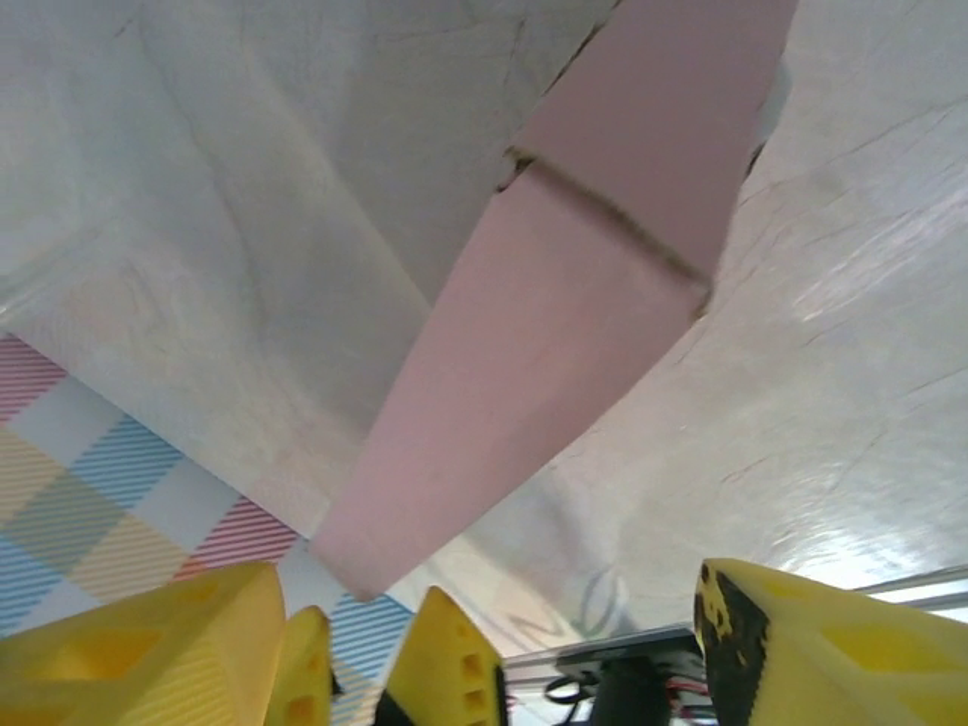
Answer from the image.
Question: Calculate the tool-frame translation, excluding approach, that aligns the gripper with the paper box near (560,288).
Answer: You'd move 0.9 centimetres to the right and 4.7 centimetres up.

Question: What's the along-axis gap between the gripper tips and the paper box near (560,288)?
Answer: 0.7 centimetres or so.

